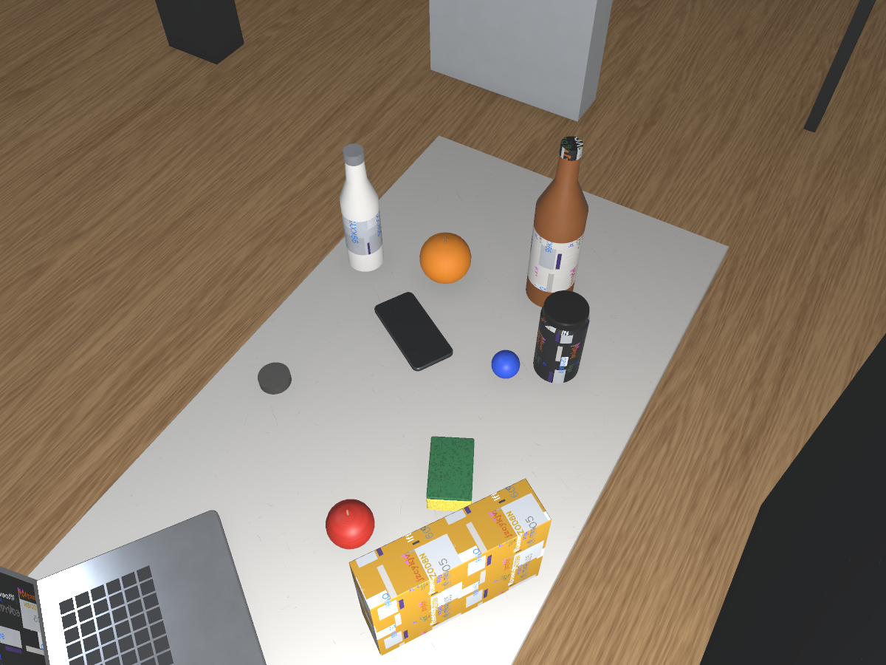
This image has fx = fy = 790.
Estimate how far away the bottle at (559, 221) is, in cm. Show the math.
Actual size ≈ 7.4 cm
Edge pixels: (534, 218), (585, 225)
Size in pixels = sqrt((585 - 534)^2 + (225 - 218)^2) = 51 px
Depth = focal length * actual size / size in pixels = 790 * 7.4 / 51 = 114.6 cm
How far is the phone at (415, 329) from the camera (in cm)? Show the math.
Actual size ≈ 6.9 cm
Edge pixels: (395, 343), (430, 319)
Size in pixels = sqrt((430 - 395)^2 + (343 - 319)^2) = 42 px
Depth = focal length * actual size / size in pixels = 790 * 6.9 / 42 = 129.8 cm
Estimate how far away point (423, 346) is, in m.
1.210
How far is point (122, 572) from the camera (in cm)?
99.4
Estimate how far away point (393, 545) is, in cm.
85.0
